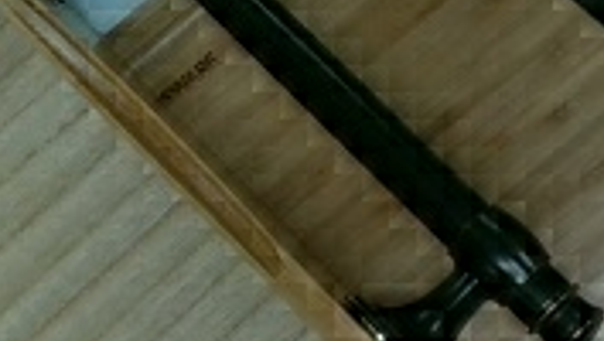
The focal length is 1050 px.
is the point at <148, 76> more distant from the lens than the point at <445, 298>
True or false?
True.
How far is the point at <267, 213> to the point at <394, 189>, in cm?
8.3 centimetres.
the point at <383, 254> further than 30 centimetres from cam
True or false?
True.
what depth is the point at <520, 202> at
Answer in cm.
42.4 centimetres.
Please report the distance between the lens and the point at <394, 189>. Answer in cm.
38.0 centimetres.
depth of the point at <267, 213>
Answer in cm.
44.7 centimetres.
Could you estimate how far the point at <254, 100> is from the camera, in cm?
46.0 centimetres.
